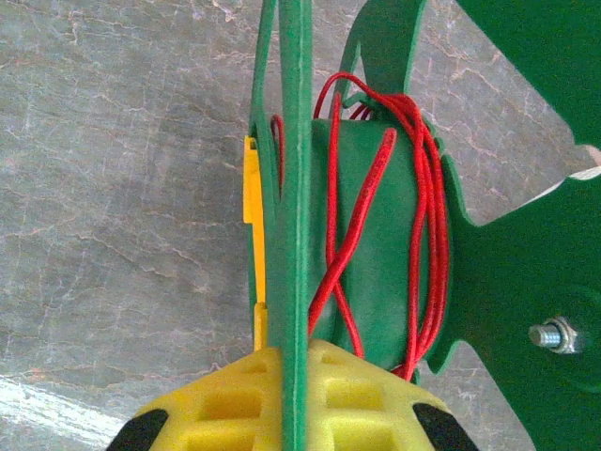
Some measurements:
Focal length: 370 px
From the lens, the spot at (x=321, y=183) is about 4.8 in away.
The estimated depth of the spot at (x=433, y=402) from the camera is 2.5 in.
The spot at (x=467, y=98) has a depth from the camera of 15.8 in.
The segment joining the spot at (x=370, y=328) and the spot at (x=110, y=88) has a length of 9.7 in.
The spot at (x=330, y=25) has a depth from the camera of 12.8 in.
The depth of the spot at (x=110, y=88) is 10.2 in.
